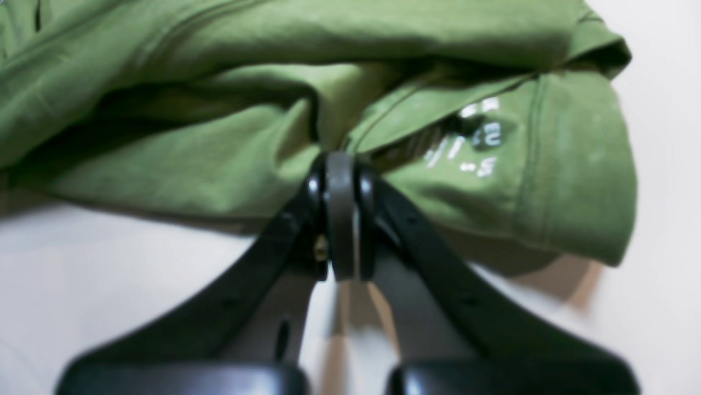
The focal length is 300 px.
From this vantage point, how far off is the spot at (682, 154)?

Roughly 4.9 inches from the viewpoint.

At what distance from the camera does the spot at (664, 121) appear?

5.1 inches.

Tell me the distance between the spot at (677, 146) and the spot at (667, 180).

I get 0.7 inches.

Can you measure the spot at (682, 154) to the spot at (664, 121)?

Estimated: 0.6 inches.

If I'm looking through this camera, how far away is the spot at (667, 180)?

The spot at (667, 180) sits about 4.8 inches away.

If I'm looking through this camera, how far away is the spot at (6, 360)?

Estimated at 5.2 inches.

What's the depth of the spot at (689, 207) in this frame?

About 4.6 inches from the camera.

